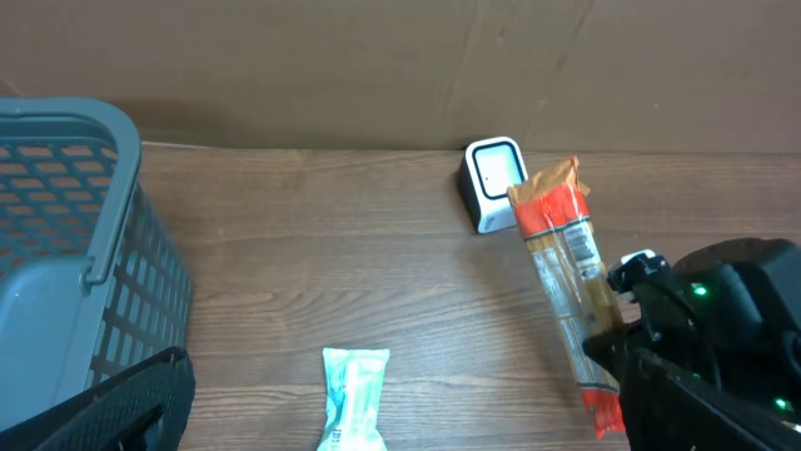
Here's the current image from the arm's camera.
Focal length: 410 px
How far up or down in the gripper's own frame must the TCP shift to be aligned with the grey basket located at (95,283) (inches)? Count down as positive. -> 4
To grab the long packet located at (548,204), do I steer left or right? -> right
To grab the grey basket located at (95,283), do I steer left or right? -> left
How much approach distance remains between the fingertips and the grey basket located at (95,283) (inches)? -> 7
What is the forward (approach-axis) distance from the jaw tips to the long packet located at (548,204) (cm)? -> 33
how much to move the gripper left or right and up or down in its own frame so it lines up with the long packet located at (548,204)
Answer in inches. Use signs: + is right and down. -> 6, 4
